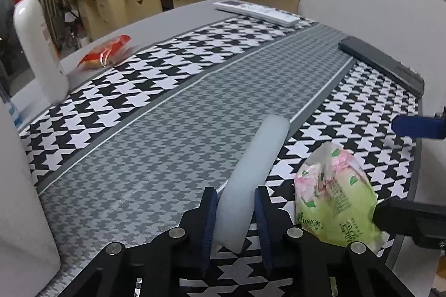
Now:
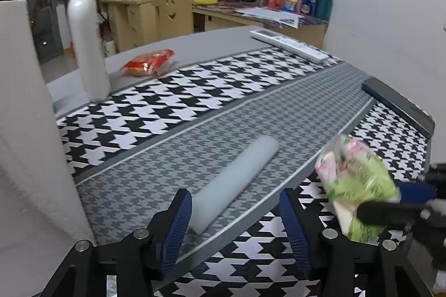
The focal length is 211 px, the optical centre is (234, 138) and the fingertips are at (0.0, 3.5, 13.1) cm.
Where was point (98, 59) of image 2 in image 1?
[50, 61]
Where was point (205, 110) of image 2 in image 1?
[160, 92]
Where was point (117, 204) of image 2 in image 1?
[74, 209]
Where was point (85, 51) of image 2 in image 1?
[35, 55]
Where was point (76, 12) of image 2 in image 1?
[21, 19]
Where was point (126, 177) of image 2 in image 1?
[81, 178]
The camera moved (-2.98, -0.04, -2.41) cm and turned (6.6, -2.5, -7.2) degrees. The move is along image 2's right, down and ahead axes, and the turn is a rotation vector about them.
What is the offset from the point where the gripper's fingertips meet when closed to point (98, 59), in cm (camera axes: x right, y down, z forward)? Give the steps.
Same point in image 1: (50, 61)
Lens distortion: too large to triangulate
Estimated depth ≈ 20.7 cm
Right of the camera ≈ -16.7 cm
Down from the camera ≈ -9.7 cm
From the fingertips = (right, down, depth) − fingertips = (-16.7, -9.7, 20.7) − (0.0, 3.5, 13.1) = (-16.7, -13.2, 7.6) cm
Between the fingers? no
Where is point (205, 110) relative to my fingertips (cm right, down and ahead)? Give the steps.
Same point in image 1: (160, 92)
Lens distortion: too large to triangulate
Estimated depth ≈ 23.7 cm
Right of the camera ≈ -3.3 cm
Down from the camera ≈ -3.3 cm
From the fingertips = (right, down, depth) − fingertips = (-3.3, -3.3, 23.7) − (0.0, 3.5, 13.1) = (-3.3, -6.8, 10.6) cm
Between the fingers? no
